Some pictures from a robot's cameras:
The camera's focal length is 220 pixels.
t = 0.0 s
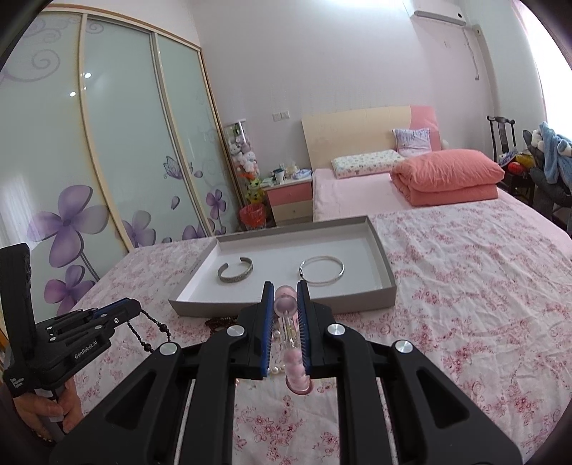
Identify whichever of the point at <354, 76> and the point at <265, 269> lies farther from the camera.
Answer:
the point at <354, 76>
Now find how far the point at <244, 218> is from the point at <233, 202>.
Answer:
Looks like 0.32 m.
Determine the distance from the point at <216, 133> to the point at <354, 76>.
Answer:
About 1.61 m, straight-line.
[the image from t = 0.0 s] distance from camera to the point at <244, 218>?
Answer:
2.19 m from the camera.
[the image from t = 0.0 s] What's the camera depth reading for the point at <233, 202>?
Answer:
Close to 2.39 m.
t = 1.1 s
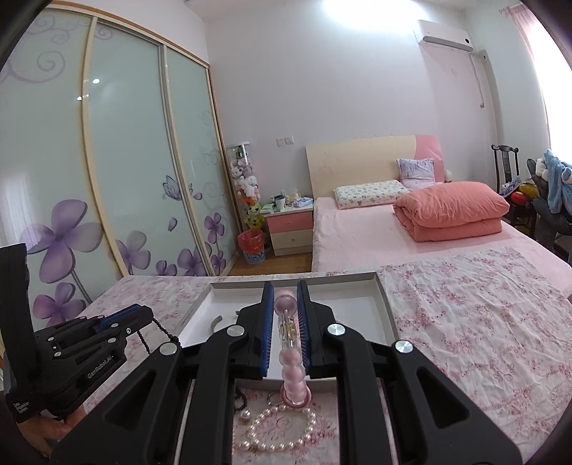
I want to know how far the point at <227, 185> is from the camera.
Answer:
It's 2.35 m away.
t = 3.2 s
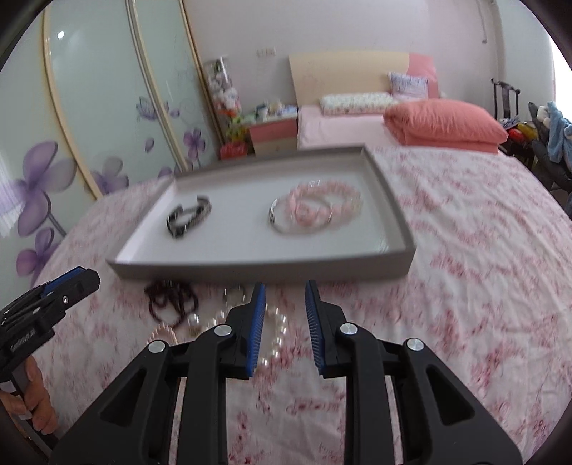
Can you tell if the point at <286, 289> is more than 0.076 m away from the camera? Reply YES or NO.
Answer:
YES
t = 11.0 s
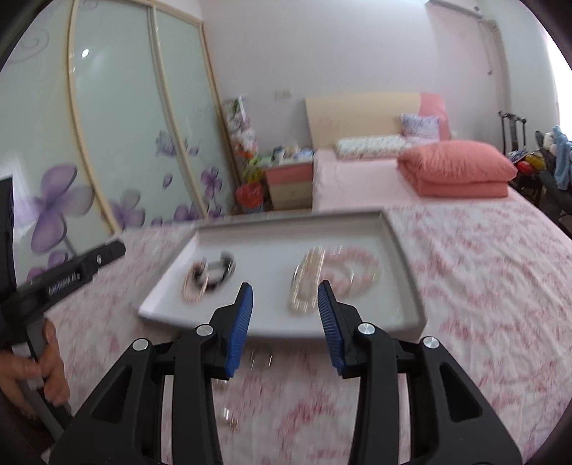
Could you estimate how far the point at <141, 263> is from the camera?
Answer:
Around 0.38 m.
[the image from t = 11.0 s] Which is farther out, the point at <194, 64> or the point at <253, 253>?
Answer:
the point at <194, 64>
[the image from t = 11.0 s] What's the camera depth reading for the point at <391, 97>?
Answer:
1.68 m.
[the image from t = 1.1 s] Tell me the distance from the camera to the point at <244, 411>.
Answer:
I'd estimate 0.19 m.
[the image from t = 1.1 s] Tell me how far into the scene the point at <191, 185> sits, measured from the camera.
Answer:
1.67 m, roughly.
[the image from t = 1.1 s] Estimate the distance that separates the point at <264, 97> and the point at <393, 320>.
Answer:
Estimated: 2.39 m.
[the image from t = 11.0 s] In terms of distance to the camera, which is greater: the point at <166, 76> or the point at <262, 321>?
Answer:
I'd go with the point at <166, 76>.
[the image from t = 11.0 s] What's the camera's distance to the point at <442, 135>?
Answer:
Its depth is about 1.67 m.
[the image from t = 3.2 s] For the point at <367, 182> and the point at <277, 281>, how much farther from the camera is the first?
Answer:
0.09 m farther.
